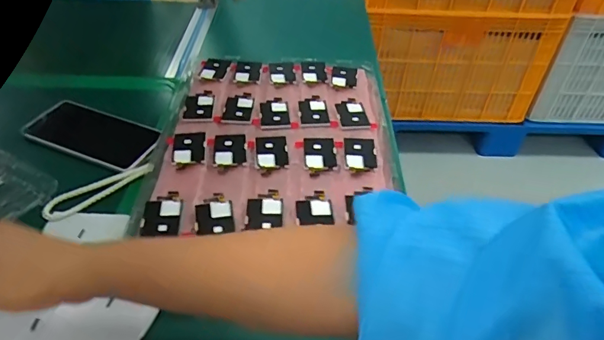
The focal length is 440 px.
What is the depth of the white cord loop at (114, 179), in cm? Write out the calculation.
Edges: (41, 215), (154, 167)
True size across the line of sight ≈ 12.9 cm
Size in pixels = √((154 − 41)² + (215 − 167)²) = 123 px
Distance = focal length × true size ÷ size in pixels = 440 × 12.9 ÷ 123 = 46.1 cm
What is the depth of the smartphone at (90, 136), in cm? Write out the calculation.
Edges: (35, 117), (150, 154)
True size across the line of sight ≈ 14.4 cm
Size in pixels = √((150 − 35)² + (154 − 117)²) = 121 px
Distance = focal length × true size ÷ size in pixels = 440 × 14.4 ÷ 121 = 52.4 cm
